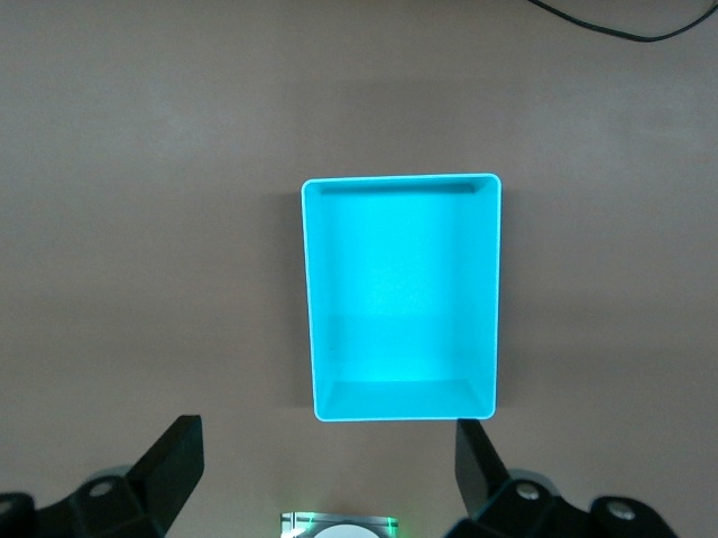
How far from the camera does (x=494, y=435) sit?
0.676m

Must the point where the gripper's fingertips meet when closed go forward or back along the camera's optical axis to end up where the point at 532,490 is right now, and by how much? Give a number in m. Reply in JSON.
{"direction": "back", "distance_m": 0.061}

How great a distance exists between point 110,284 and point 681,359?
868 millimetres

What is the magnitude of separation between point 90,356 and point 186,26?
1.679 ft

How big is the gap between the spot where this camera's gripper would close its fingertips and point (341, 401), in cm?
46.7

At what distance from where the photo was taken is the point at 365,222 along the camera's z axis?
62.5 cm

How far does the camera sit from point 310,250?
55.4 cm

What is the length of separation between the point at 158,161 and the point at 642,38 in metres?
0.682

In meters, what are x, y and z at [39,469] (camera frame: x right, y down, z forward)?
(-0.531, 0.328, 0.711)

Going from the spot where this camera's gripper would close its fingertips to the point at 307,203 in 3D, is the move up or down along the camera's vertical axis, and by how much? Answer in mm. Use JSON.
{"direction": "up", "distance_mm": 144}

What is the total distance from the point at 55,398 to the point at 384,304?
54.7 cm

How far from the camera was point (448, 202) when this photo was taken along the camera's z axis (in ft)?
2.023

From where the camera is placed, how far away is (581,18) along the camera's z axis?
1.868ft

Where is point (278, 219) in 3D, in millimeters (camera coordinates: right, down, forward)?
(-119, -75, 628)

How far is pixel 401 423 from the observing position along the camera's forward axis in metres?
0.678

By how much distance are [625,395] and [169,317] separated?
2.315ft

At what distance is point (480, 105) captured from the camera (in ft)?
1.944

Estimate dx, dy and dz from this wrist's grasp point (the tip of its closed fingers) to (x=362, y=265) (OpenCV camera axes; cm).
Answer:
(1.3, -6.8, 47.2)

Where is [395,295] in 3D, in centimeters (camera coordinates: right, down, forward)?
(5.0, 3.6, 64.2)

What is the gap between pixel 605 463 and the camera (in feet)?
2.228

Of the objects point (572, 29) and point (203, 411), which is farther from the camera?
point (203, 411)

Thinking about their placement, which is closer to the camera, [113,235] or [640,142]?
[640,142]

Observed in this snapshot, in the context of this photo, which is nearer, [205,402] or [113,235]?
[113,235]

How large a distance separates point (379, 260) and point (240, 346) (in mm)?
251

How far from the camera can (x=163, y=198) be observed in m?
0.628
